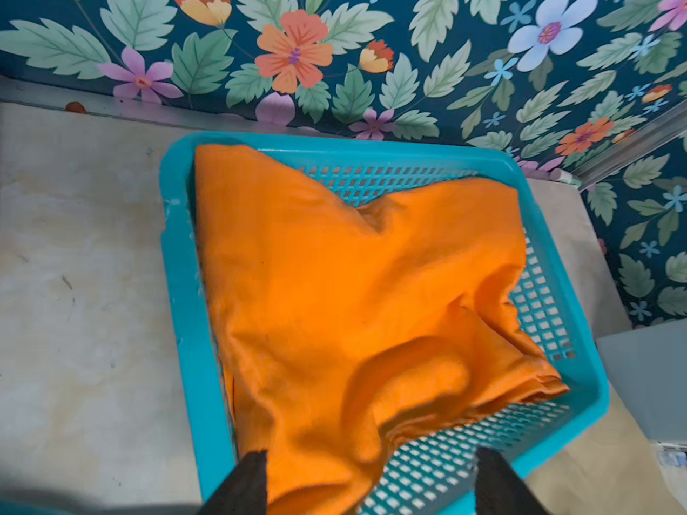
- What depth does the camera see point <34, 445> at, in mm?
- Approximately 242 mm.
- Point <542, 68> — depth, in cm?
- Approximately 41.0 cm.
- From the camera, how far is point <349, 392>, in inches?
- Approximately 10.6 in.
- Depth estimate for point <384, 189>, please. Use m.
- Approximately 0.328 m.
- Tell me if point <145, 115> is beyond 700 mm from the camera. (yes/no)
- No.
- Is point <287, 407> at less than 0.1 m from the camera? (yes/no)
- No.
